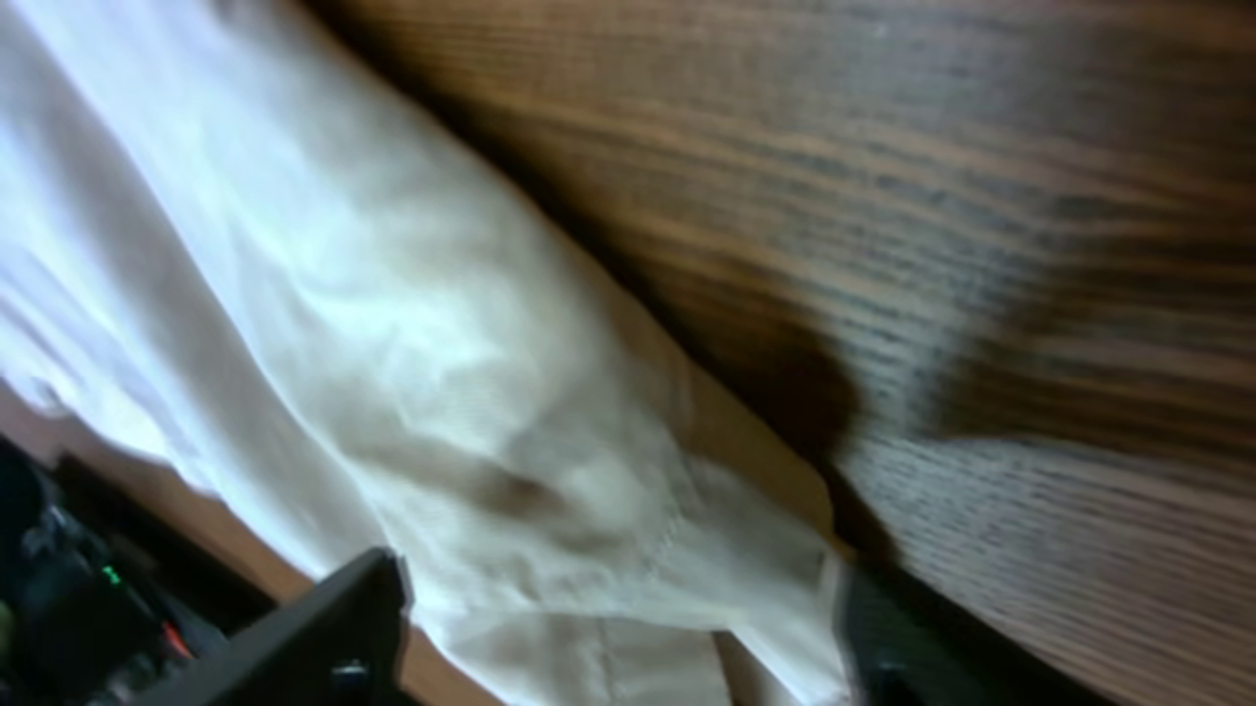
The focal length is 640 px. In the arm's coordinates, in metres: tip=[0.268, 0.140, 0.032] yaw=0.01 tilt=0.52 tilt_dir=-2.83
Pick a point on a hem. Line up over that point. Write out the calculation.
Hem: pixel (619, 593)
Going straight down, the gripper lands at: (668, 513)
Offset right in the picture ≈ -0.006 m
Offset up in the picture ≈ -0.020 m
Picture right, in the arm's axes = (cos(yaw), sin(yaw)) = (cos(0.01), sin(0.01)) = (1.000, 0.010)
Picture up, in the arm's axes = (-sin(yaw), cos(yaw)) = (-0.010, 1.000)
Move = offset right · picture right + offset up · picture up = -0.006 · (1.000, 0.010) + (-0.020) · (-0.010, 1.000) = (-0.006, -0.020) m
Target = tip + move = (0.268, 0.140) + (-0.006, -0.020) = (0.262, 0.120) m
Distance to move = √((-0.006)² + (-0.020)²) = 0.021 m
Lined up to begin with (within 0.02 m)? 0.021 ≥ 0.02, so no
